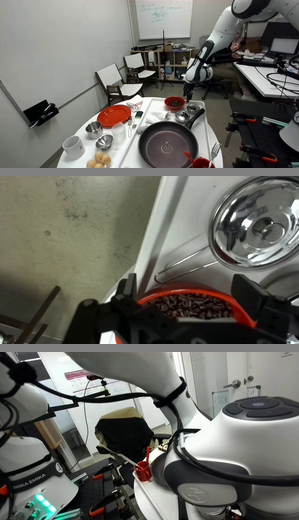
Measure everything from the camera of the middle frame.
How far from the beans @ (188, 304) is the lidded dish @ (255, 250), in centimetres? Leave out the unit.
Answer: 10.0
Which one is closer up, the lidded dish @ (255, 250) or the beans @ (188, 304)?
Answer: lidded dish
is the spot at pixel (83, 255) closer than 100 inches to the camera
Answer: yep
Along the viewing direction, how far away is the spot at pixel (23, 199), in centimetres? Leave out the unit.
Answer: 96.8
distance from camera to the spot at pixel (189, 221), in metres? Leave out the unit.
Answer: 0.187
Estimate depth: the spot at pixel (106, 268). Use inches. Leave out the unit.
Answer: 45.0
